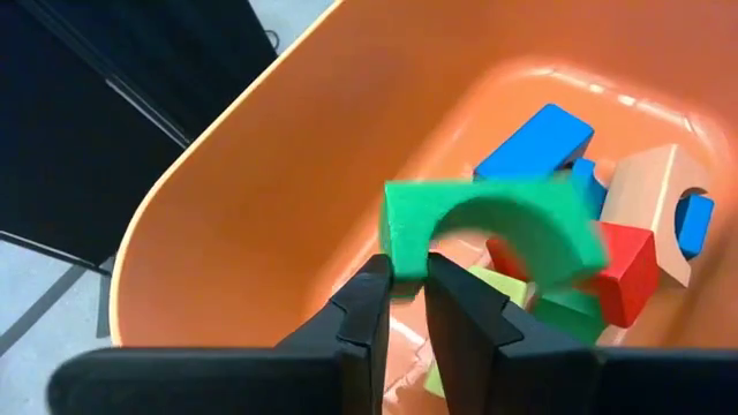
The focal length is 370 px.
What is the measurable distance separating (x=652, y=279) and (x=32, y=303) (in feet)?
6.068

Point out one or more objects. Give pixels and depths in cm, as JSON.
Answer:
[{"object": "green arched block", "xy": [496, 226], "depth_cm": 13.2}]

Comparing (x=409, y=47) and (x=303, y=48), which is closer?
(x=303, y=48)

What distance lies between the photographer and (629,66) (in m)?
0.221

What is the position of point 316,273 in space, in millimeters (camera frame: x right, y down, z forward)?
(-33, 37, 223)

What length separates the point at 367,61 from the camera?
0.181 meters

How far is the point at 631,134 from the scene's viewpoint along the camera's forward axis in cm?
22.1

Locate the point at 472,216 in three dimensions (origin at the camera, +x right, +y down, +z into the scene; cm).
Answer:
(3.3, 0.2, 12.5)

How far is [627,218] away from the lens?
171 millimetres

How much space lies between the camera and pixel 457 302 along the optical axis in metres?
0.076

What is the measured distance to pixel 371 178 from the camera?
227mm

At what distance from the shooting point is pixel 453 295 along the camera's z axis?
7.8cm

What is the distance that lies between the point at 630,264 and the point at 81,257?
1.367m

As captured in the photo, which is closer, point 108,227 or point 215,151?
point 215,151

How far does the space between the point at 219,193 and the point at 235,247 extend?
0.097 ft

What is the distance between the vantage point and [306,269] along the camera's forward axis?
0.714 feet

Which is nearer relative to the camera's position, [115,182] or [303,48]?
[303,48]
